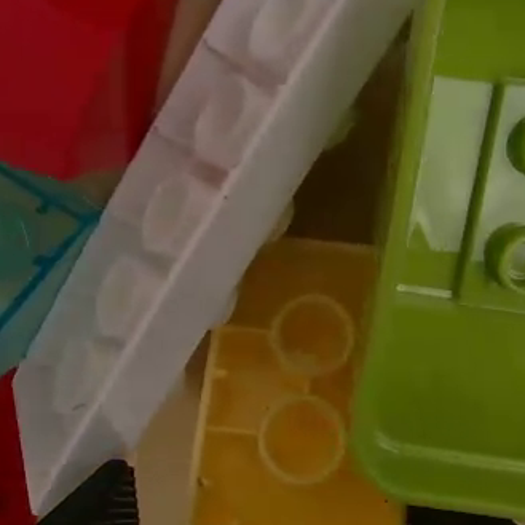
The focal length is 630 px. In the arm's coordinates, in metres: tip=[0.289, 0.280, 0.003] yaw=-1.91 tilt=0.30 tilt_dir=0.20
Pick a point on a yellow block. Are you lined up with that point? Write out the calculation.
Yellow block: pixel (278, 479)
Going straight down, the gripper lands at: (272, 492)
Error right in the picture ~ 0.001 m
Error up in the picture ~ 0.003 m
Picture right, in the arm's axes = (cos(yaw), sin(yaw)) = (cos(-1.91), sin(-1.91)) = (-0.333, -0.943)
Picture up, in the arm's axes = (-sin(yaw), cos(yaw)) = (0.943, -0.333)
Move = error right * picture right + error up * picture up = 0.001 * (-0.333, -0.943) + 0.003 * (0.943, -0.333) = (0.002, -0.002) m
Target = tip + move = (0.289, 0.280) + (0.002, -0.002) = (0.291, 0.278) m
Length of the move = sqrt(0.002**2 + (-0.002)**2) = 0.003 m
Lined up (within 0.02 m)? 0.003 < 0.02, so yes
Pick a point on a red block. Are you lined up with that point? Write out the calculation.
Red block: pixel (11, 48)
Going straight down, the gripper lands at: (272, 492)
Error right in the picture ~ -0.034 m
Error up in the picture ~ 0.066 m
Picture right, in the arm's axes = (cos(yaw), sin(yaw)) = (cos(-1.91), sin(-1.91)) = (-0.333, -0.943)
Picture up, in the arm's axes = (-sin(yaw), cos(yaw)) = (0.943, -0.333)
Move = error right * picture right + error up * picture up = -0.034 * (-0.333, -0.943) + 0.066 * (0.943, -0.333) = (0.074, 0.010) m
Target = tip + move = (0.289, 0.280) + (0.074, 0.010) = (0.363, 0.290) m
Length of the move = sqrt(0.074**2 + 0.010**2) = 0.075 m
Lined up (within 0.02 m)? 0.075 >= 0.02, so no
